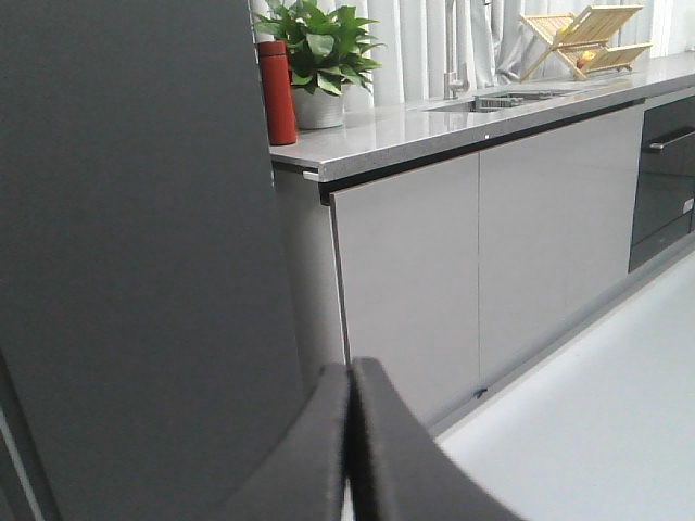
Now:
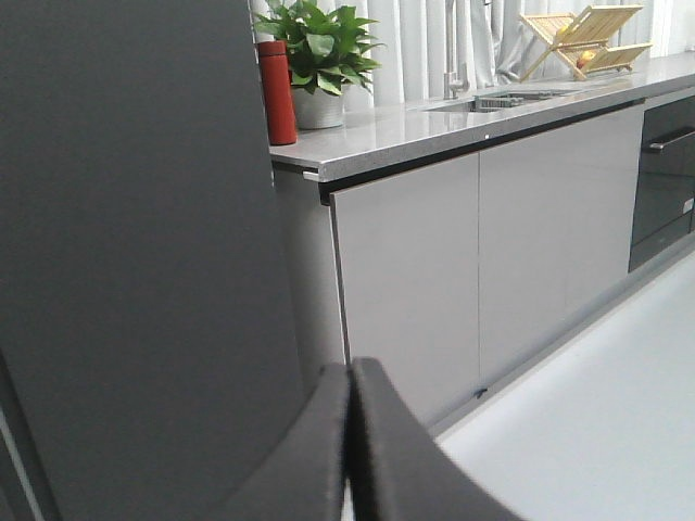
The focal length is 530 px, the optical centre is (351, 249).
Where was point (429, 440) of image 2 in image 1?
on the gripper
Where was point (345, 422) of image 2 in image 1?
on the gripper
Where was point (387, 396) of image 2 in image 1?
on the gripper
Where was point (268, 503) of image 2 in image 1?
on the gripper
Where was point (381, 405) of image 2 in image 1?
on the gripper
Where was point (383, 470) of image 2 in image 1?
on the gripper
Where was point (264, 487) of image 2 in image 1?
on the gripper
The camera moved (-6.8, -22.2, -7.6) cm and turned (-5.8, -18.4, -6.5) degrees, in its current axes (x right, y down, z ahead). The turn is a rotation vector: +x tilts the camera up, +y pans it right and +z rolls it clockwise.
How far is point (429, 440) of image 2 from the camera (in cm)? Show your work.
Same point in image 1: it moves with the camera, so can't triangulate
Estimated depth: about 8.2 cm
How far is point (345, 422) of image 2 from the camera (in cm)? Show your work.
Same point in image 1: it moves with the camera, so can't triangulate
Estimated depth: about 8.8 cm
